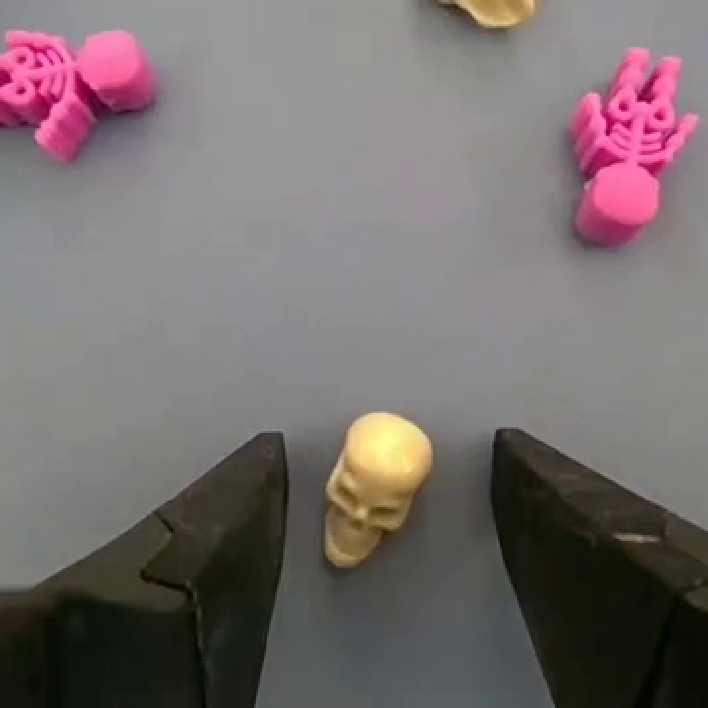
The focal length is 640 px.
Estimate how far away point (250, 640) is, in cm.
7.7
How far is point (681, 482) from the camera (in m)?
0.109
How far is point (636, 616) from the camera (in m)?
0.068
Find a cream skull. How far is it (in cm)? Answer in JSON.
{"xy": [374, 482], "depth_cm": 9.9}
